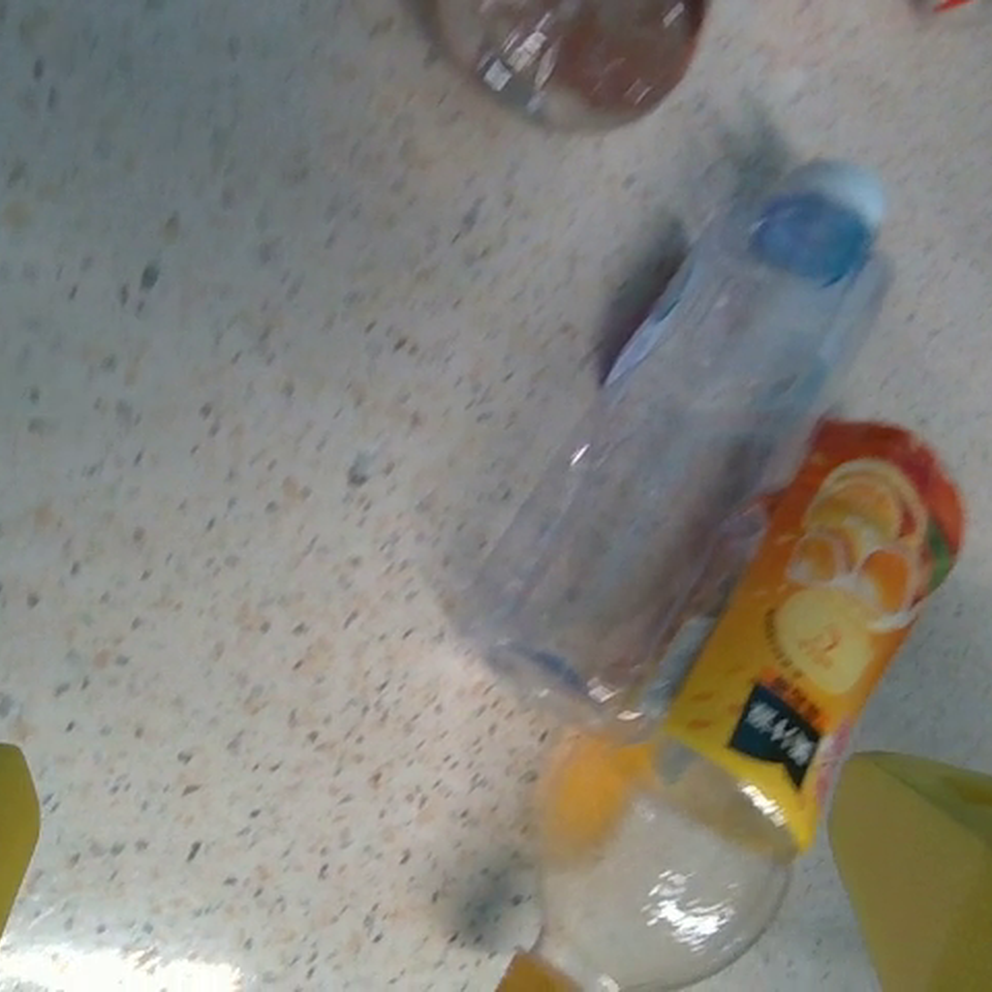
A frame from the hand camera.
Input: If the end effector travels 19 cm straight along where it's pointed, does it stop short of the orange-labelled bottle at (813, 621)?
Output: no
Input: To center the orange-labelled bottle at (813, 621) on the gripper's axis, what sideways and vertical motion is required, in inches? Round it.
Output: 4 in to the right; 2 in down
